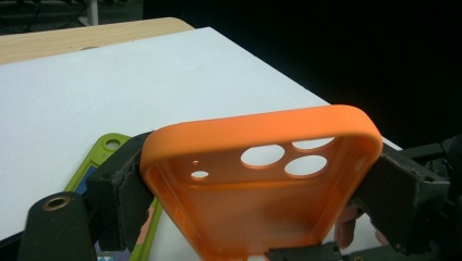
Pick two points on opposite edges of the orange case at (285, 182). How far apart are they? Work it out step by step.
Actual size: about 6.8 cm
Edge pixels: (158, 197), (365, 173)
Size in the image = sqrt((365 - 158)^2 + (197 - 173)^2) = 208 px
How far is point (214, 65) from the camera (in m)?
0.402
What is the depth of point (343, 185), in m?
0.085
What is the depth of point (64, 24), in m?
1.518
